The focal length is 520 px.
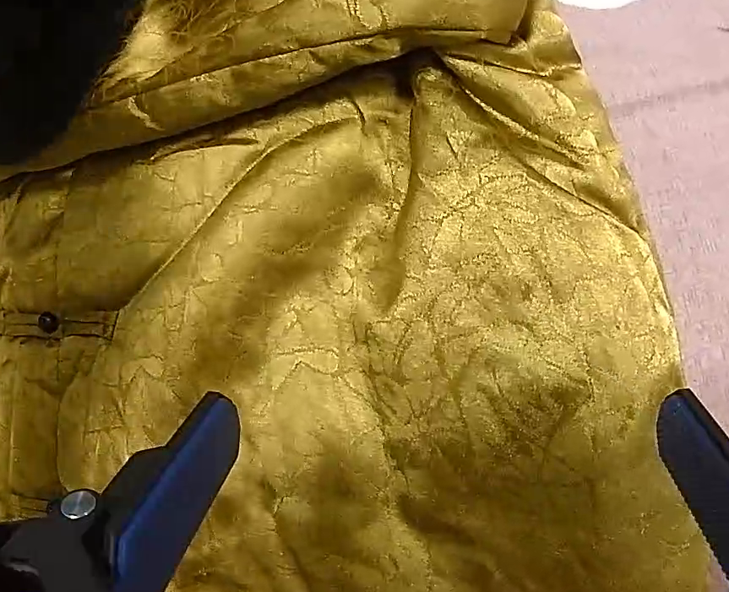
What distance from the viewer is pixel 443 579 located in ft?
0.486

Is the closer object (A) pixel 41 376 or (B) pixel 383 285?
(B) pixel 383 285

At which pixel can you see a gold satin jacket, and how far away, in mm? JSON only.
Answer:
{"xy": [379, 290], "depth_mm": 164}

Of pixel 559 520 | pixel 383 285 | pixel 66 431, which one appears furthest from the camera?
pixel 66 431

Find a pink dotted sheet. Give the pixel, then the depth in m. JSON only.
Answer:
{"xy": [699, 122], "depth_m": 0.143}

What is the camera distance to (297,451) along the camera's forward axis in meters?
0.167

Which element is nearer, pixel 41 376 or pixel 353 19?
pixel 353 19

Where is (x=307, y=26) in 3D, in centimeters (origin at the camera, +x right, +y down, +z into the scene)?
(-2.2, -8.8, 15.6)

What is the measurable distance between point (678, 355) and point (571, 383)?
3.5 centimetres

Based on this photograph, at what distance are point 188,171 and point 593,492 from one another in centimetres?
18.1

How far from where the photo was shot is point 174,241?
192 mm

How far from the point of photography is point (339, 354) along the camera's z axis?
16.9 cm

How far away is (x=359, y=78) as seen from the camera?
0.175 meters

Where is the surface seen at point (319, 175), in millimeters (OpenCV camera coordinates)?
(-16, -41, 174)

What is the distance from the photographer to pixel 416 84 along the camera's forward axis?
0.166 m

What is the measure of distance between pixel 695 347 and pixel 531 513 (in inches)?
2.85

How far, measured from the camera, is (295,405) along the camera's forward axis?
17.0 cm

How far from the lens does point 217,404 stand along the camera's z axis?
0.352 feet

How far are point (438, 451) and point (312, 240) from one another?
3.15 inches
